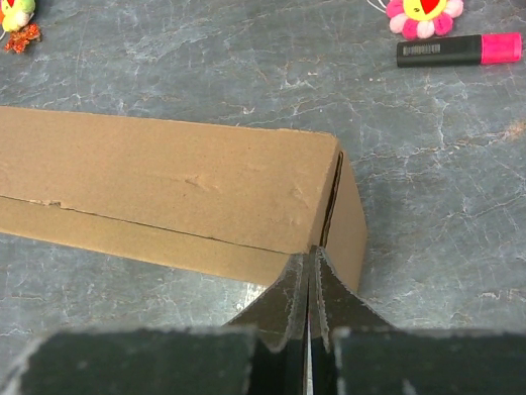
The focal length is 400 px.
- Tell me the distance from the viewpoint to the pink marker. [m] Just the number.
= 0.337
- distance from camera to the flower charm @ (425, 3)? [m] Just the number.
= 0.359
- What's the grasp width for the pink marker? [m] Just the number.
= 0.024
